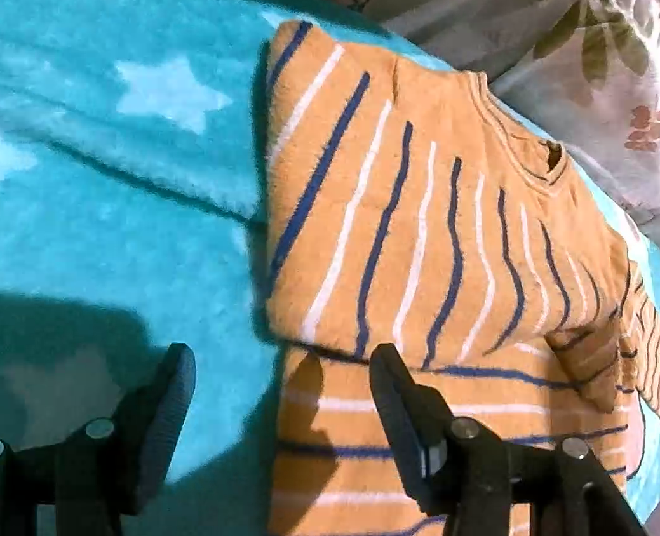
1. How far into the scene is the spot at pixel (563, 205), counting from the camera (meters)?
Estimated at 0.322 m.
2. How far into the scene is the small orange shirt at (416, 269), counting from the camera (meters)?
Estimated at 0.173 m.
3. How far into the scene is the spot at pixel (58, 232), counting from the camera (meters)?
Estimated at 0.116 m.
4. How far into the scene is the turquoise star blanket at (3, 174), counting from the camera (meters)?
Estimated at 0.108 m.
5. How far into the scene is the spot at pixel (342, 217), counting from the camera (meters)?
Estimated at 0.158 m.
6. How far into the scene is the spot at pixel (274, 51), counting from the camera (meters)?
Estimated at 0.174 m.
